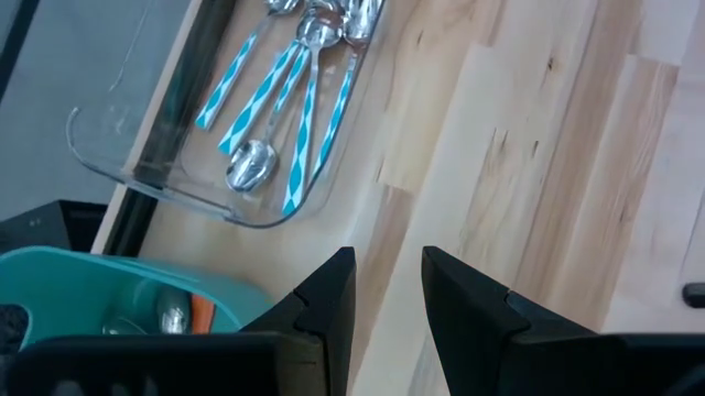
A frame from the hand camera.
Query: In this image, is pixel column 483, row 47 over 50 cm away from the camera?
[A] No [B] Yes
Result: A
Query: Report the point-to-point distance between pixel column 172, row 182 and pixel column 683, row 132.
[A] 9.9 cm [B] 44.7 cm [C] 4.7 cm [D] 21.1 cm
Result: B
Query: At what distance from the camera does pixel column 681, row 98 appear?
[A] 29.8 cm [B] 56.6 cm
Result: A
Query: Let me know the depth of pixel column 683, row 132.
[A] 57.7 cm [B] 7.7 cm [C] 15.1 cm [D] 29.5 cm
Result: D
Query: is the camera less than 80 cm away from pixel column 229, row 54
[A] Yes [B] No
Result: A
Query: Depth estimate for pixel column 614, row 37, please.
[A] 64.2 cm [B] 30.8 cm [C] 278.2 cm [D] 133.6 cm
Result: B
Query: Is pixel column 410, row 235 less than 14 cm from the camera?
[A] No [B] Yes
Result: A
